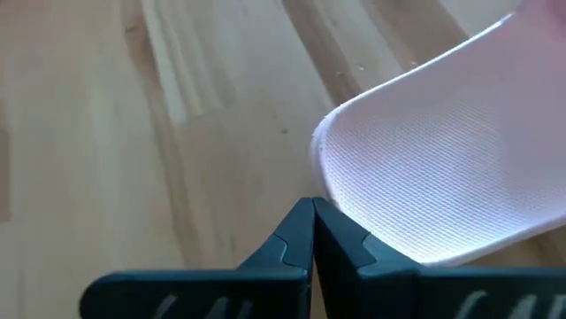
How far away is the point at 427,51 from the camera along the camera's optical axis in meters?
0.164

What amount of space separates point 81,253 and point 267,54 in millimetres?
146

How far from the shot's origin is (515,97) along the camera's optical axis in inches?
5.25

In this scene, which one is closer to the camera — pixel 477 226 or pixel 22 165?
pixel 477 226

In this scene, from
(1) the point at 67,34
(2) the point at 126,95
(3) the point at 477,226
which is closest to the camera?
(3) the point at 477,226

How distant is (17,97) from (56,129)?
1.60 inches

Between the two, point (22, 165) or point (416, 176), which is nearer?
point (416, 176)

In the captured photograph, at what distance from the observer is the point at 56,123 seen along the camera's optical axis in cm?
17.0

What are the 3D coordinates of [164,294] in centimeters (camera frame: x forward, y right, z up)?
(3.6, -1.5, -1.7)

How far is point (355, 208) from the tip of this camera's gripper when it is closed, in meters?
0.022

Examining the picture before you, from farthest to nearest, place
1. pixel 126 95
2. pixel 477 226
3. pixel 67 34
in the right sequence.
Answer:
pixel 67 34 → pixel 126 95 → pixel 477 226

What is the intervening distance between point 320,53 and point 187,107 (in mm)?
84

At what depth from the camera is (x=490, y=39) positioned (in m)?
0.140

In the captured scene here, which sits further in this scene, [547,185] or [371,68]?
[371,68]

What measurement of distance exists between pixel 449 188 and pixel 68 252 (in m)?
0.184

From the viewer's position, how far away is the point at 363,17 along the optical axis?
0.177 meters

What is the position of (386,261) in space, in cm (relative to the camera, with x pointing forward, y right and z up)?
(6.1, 2.1, -2.1)

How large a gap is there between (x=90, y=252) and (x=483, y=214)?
0.602 ft

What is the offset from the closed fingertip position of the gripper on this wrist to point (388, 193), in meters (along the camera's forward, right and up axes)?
(0.015, 0.033, 0.005)

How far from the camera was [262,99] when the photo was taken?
0.534 ft

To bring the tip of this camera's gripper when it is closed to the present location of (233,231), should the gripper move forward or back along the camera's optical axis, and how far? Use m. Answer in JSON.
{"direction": "forward", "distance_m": 0.029}

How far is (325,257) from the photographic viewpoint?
0.278ft

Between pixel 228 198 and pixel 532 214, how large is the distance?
5.35 inches

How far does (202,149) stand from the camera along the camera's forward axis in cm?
15.5

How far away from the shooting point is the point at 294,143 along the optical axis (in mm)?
152

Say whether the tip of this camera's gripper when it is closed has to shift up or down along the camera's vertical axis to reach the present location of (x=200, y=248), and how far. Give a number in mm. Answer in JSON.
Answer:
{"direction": "down", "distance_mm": 23}

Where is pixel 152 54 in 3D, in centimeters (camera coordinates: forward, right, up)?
(18.2, -8.6, 6.8)
